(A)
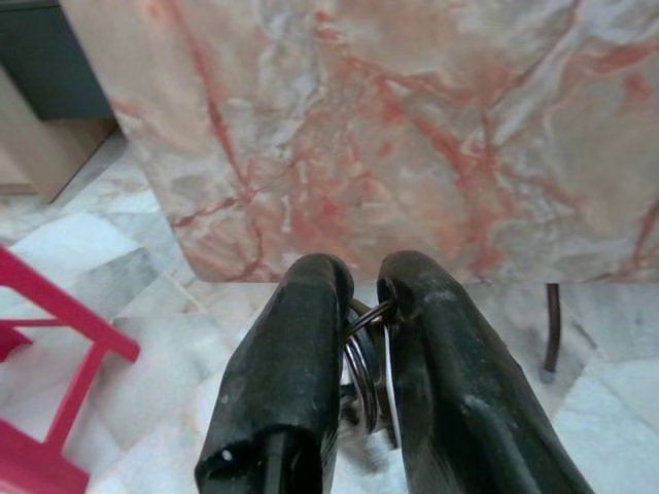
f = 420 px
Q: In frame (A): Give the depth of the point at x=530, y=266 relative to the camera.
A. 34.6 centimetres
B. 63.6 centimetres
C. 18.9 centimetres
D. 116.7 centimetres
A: B.
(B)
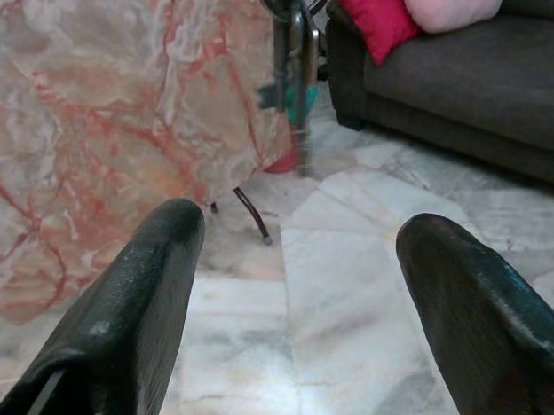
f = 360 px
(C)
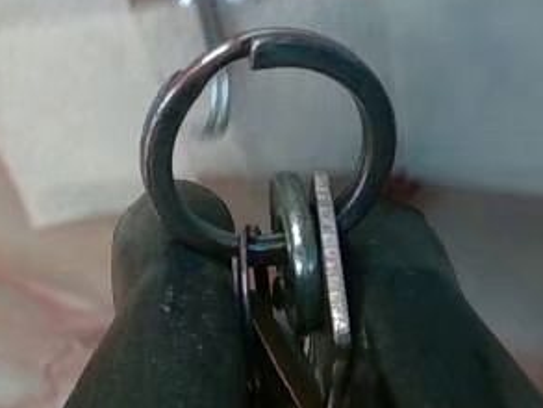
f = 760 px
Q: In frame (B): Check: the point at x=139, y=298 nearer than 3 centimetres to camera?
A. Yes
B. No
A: B.
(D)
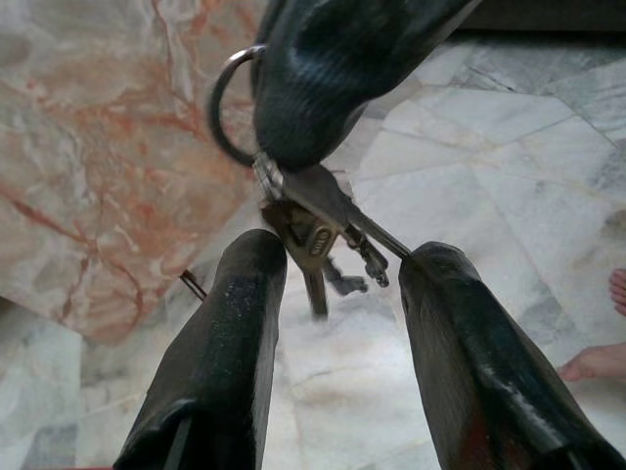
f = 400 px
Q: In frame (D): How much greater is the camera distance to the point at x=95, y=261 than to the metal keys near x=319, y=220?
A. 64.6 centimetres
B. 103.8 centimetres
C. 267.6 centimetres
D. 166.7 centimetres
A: A.
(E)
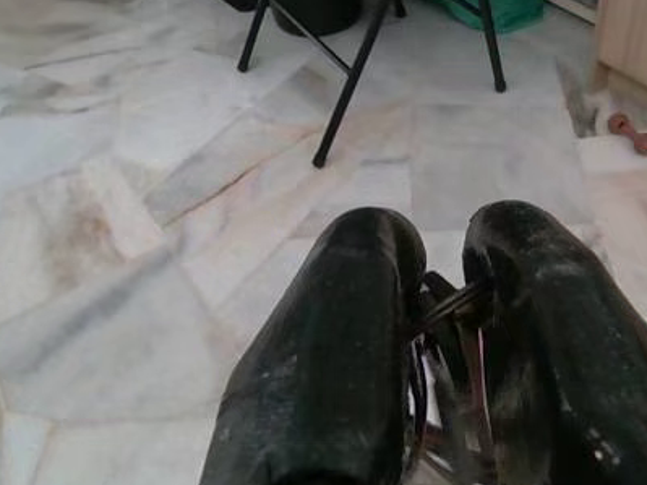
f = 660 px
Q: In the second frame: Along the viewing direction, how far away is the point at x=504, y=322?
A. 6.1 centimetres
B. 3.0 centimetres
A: A.
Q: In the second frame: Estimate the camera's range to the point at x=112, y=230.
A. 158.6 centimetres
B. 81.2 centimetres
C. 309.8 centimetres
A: B.
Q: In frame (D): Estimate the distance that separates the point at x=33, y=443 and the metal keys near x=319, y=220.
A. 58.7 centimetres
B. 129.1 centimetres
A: B.
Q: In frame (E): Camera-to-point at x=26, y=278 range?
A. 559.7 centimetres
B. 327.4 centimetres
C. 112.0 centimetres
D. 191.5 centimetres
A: C.
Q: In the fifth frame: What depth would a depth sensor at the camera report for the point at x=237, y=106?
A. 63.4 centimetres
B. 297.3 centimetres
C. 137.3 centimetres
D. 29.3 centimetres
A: C.
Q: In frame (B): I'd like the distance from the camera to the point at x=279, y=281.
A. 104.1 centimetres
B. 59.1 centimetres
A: A.
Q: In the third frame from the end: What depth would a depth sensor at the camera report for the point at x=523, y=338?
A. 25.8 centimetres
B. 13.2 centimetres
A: B.
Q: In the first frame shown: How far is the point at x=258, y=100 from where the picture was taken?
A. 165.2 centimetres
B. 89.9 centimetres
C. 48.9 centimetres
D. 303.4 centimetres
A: C.
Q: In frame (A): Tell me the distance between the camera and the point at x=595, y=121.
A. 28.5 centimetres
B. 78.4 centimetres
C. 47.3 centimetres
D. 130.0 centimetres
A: C.
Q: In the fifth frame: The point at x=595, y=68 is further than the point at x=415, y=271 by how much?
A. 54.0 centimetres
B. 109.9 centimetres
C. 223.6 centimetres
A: B.
